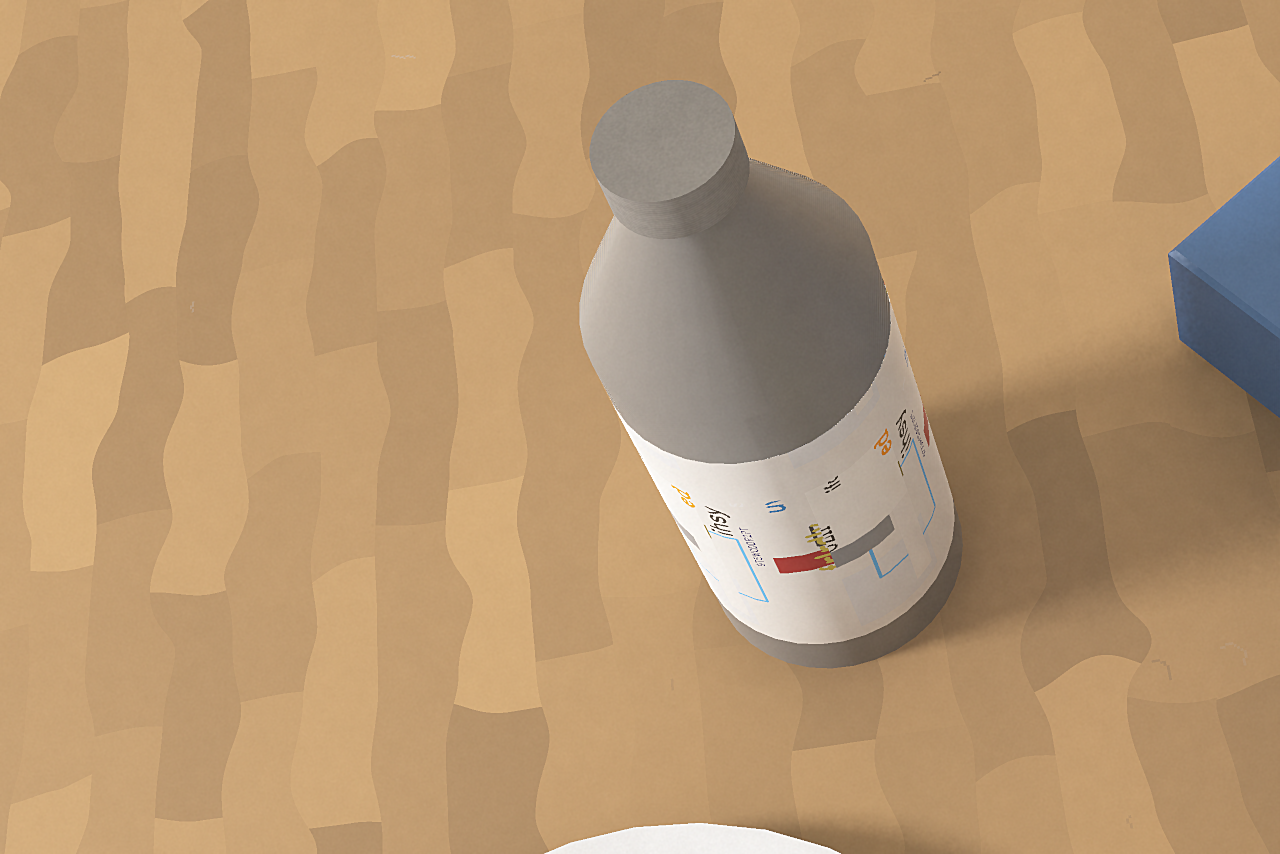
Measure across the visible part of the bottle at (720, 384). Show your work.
True size ≈ 6.4 cm
Edges: (621, 418), (897, 326)
Size in pixels = √((897 - 621)² + (418 - 326)²) = 291 px
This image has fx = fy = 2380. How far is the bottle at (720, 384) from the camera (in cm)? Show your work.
Distance = focal length × true size / size in pixels = 2380 × 6.4 / 291 = 52.3 cm
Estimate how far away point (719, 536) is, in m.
0.554
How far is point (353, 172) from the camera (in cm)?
73.5
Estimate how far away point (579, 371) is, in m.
0.675
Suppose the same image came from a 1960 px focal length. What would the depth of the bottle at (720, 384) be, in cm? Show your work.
Distance = focal length × true size / size in pixels = 1960 × 6.4 / 291 = 43.1 cm
